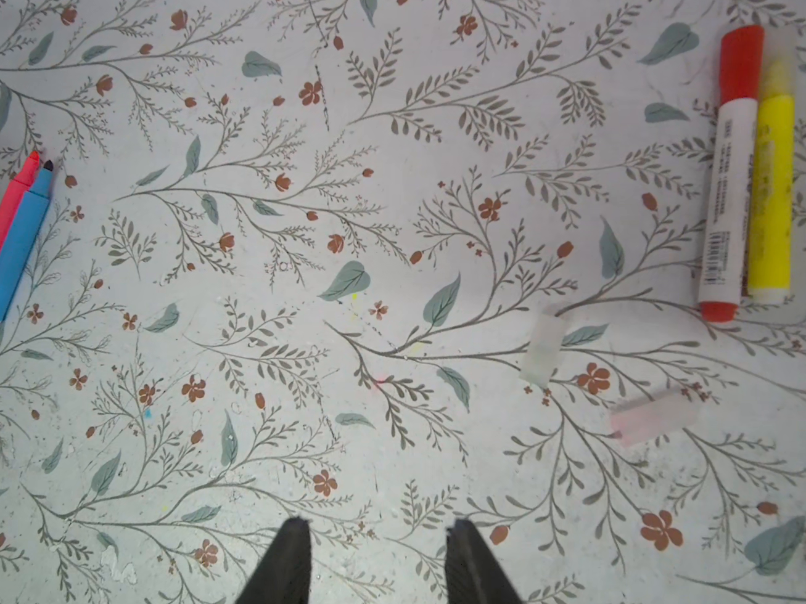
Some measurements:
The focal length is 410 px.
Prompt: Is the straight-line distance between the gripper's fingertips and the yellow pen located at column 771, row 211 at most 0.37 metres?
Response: yes

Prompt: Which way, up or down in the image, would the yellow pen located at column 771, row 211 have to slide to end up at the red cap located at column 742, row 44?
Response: up

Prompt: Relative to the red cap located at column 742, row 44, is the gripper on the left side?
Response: yes

